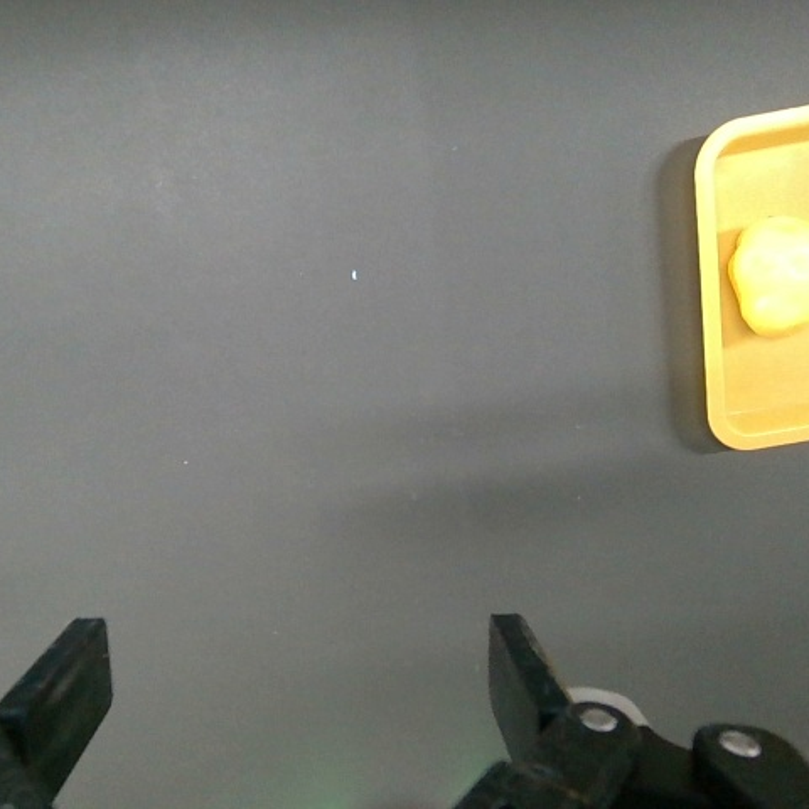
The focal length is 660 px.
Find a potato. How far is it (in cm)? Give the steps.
Location: (779, 275)
Opposite edges: (766, 220), (795, 329)
Size in pixels = sqrt((795 - 766)^2 + (329 - 220)^2) = 113 px
Real size: about 8.8 cm
Depth = focal length * real size / size in pixels = 660 * 8.8 / 113 = 51.4 cm
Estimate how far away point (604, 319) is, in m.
0.54
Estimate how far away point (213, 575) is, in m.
0.60
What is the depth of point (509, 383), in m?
0.56
